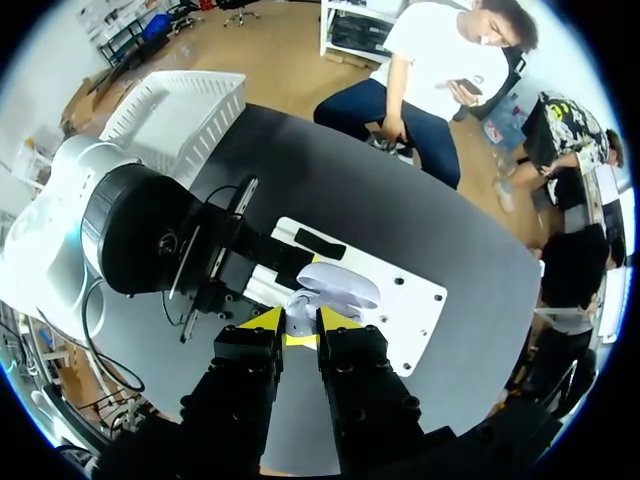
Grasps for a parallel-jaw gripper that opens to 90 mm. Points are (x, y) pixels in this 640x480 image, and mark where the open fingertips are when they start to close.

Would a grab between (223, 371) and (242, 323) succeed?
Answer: No

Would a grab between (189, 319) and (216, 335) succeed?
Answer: Yes

